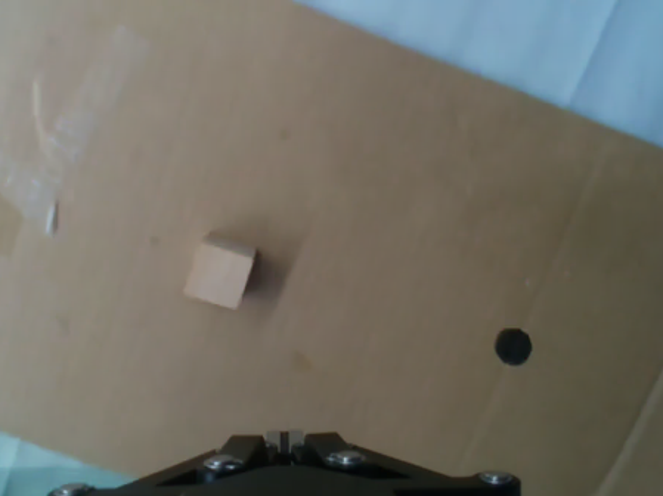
distance from camera to the small tan wood block @ (225, 257) (mm)	360
distance from camera to the cardboard @ (451, 214) (mm)	367
true width of the small tan wood block @ (225, 257) (mm)	31
